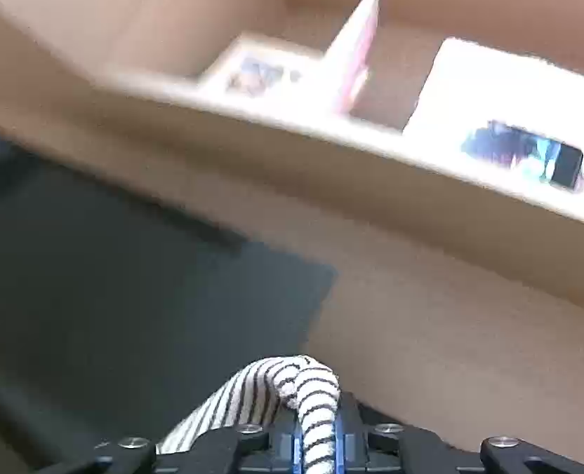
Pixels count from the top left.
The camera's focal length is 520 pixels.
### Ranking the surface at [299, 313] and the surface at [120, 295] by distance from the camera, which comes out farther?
The surface at [120, 295].

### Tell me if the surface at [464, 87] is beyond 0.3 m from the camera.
Yep.

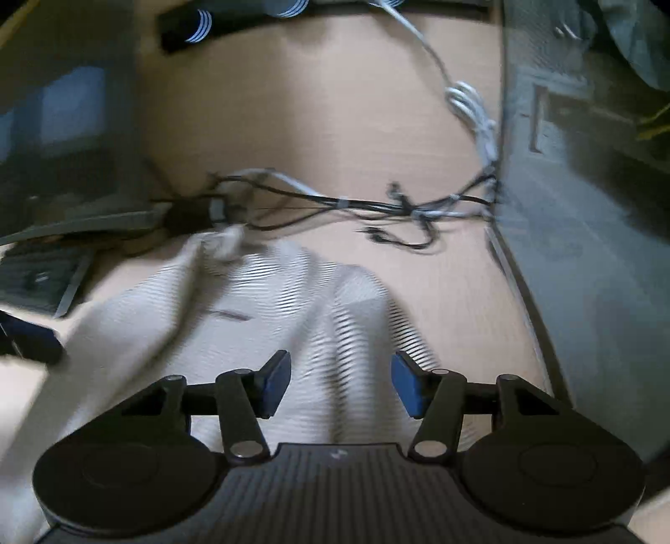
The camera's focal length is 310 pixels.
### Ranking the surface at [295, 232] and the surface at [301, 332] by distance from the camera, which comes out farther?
The surface at [295, 232].

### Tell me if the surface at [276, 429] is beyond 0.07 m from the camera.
Yep.

